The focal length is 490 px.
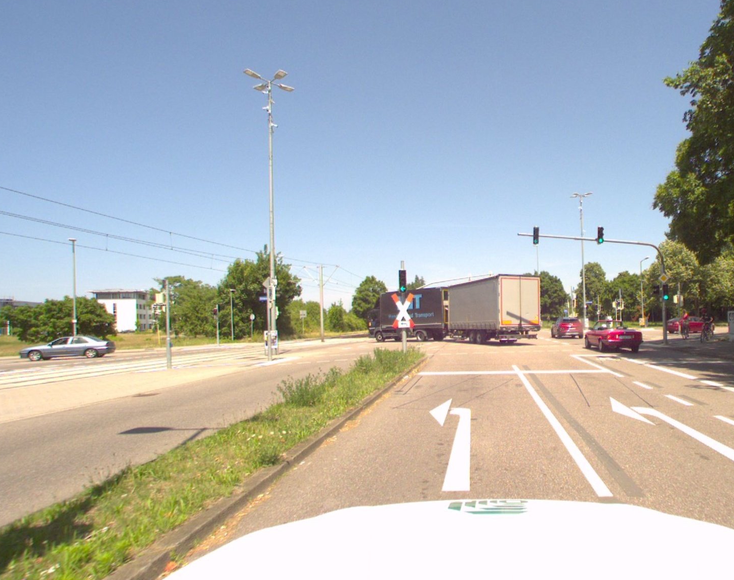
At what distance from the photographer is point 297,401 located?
8532 millimetres

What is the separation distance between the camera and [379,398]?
31.3 ft

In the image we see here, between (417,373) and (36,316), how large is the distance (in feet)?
187

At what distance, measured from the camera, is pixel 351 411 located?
7.81 m

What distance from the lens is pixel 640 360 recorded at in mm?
14960

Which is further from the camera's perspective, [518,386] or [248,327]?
[248,327]

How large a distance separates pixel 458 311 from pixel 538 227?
9.23 meters

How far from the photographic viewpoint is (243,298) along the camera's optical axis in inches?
2218

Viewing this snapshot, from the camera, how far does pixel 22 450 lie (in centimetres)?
735

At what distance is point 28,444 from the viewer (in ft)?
25.2

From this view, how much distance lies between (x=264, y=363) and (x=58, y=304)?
46.3 meters

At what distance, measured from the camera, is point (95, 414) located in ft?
33.0

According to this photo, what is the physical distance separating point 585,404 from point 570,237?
17.2 meters

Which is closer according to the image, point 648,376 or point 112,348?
point 648,376

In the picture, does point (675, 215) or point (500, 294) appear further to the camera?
point (500, 294)

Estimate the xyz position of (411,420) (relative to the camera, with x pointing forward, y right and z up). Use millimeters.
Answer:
(7195, 699, -1901)

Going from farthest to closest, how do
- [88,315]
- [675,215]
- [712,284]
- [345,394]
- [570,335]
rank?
[88,315], [712,284], [570,335], [675,215], [345,394]

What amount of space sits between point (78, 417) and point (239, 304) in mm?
47016

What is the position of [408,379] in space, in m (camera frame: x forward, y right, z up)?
(12.18, 1.11, -2.20)

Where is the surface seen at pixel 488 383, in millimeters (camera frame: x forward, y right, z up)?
(10826, 2798, -2111)

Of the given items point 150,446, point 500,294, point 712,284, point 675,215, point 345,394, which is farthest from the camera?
point 712,284

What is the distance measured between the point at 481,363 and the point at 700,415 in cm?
929

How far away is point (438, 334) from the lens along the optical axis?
3586cm
